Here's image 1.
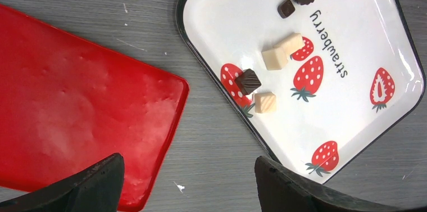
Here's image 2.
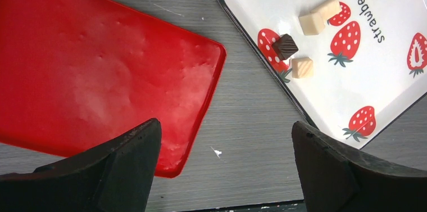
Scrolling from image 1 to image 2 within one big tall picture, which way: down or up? down
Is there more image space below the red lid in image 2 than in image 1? yes
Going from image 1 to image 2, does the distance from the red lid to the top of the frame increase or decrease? decrease
